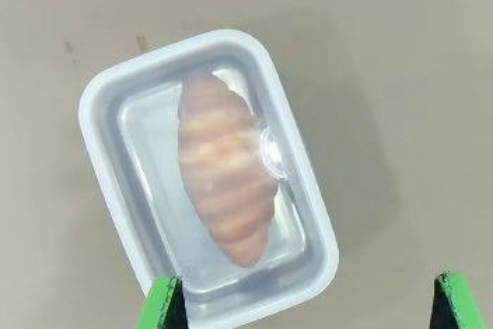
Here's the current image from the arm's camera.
> In actual size, not how it looks in the picture, is the white plastic box @ column 129, row 115 or the golden-brown croissant @ column 228, row 184 bigger?
the white plastic box
> Does the white plastic box @ column 129, row 115 fit in 9 cm of space side to side?
no
> gripper aperture needed for the golden-brown croissant @ column 228, row 184?
about 5.7 cm
> Give the depth of the white plastic box @ column 129, row 115 relative to the camera.
about 37.1 cm
